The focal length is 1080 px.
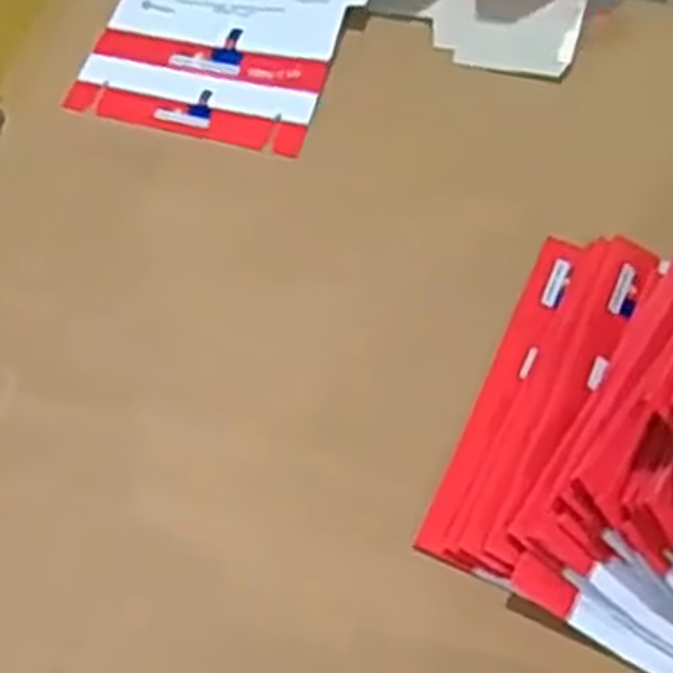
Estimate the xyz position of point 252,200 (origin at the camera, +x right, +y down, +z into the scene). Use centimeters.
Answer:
(-8.0, -12.4, 101.3)

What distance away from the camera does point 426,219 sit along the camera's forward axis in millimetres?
1039

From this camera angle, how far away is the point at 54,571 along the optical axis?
27.35 inches

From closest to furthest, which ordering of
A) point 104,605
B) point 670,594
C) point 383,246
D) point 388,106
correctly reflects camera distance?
point 104,605
point 670,594
point 383,246
point 388,106

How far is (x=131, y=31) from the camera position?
1.162 m

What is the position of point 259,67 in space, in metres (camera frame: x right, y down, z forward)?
(-0.083, -0.274, 1.140)

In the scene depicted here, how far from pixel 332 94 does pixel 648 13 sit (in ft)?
1.208

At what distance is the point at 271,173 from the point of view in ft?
3.429

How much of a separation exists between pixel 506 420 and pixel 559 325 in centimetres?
11.5

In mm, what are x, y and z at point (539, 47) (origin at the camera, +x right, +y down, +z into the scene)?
(202, -295, 1201)

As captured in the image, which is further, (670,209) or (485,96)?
(485,96)

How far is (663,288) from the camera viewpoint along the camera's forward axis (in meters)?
0.972

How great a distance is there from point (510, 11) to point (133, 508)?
73.4 cm

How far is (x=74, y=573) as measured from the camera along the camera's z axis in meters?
0.696

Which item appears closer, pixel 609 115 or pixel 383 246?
pixel 383 246

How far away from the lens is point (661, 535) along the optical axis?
739 millimetres

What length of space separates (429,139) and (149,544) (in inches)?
21.91

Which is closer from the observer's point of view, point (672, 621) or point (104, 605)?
point (104, 605)

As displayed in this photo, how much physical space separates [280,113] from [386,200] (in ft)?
0.467

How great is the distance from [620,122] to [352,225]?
0.298m

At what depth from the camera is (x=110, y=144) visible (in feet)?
3.409

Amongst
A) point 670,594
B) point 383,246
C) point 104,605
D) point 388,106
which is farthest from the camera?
point 388,106

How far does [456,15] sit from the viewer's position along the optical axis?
1.210 meters
